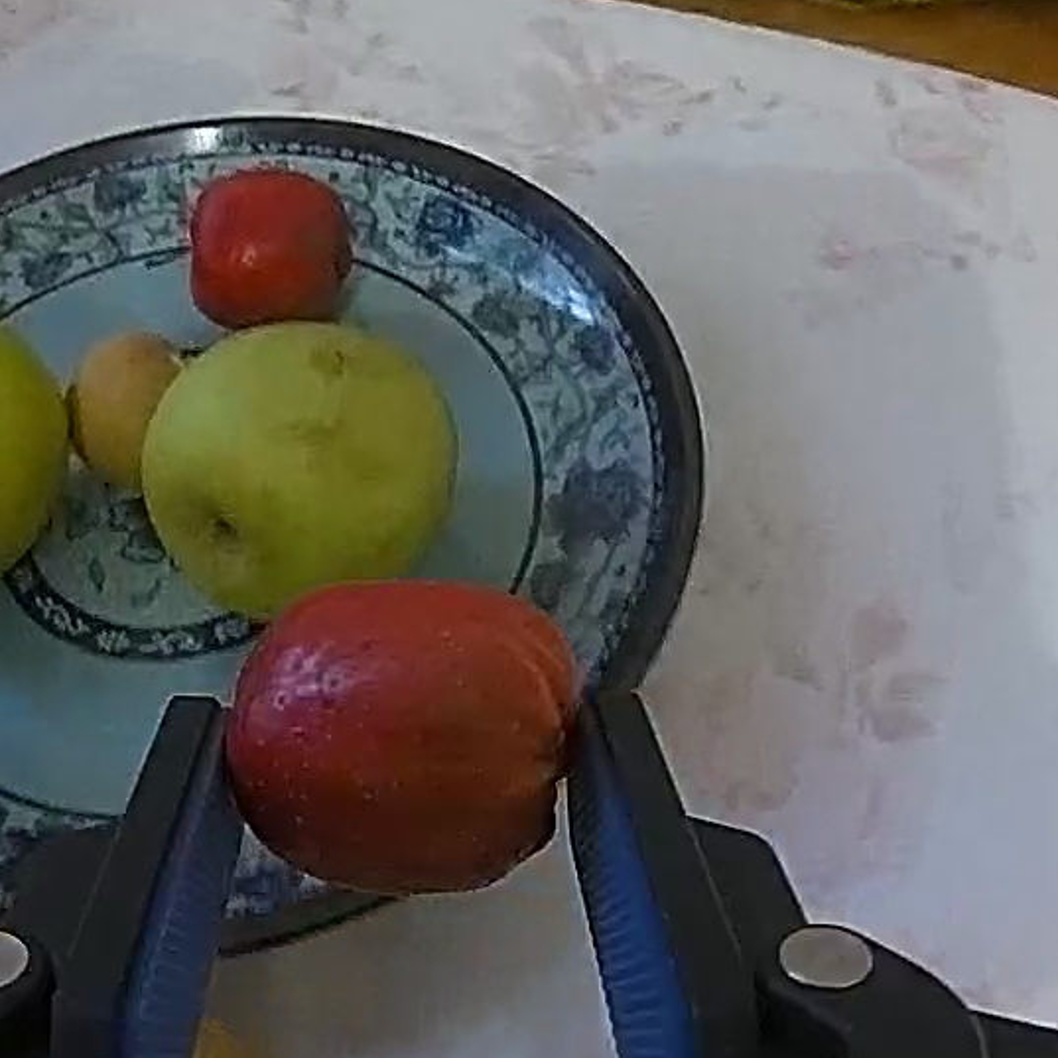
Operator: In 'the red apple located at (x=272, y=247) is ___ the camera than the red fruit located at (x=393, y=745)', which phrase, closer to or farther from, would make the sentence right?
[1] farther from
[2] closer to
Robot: 1
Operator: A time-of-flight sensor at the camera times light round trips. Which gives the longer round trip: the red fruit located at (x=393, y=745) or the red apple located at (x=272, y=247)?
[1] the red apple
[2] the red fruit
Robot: 1
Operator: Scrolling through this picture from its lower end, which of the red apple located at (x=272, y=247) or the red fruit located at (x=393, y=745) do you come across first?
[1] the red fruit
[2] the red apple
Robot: 1
